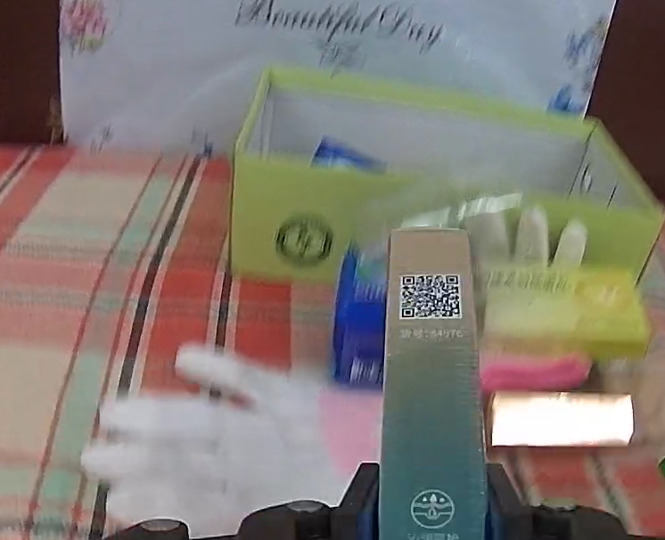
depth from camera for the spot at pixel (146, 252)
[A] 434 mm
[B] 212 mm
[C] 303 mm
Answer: [A] 434 mm
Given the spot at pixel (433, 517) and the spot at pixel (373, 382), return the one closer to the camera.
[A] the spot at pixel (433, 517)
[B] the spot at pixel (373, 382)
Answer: [A] the spot at pixel (433, 517)
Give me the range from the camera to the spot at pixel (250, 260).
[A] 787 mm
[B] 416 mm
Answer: [B] 416 mm
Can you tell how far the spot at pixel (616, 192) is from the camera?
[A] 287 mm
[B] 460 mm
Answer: [B] 460 mm
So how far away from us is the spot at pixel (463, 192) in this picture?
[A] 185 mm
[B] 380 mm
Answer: [B] 380 mm
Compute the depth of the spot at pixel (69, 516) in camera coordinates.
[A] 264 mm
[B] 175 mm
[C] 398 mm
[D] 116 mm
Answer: [A] 264 mm
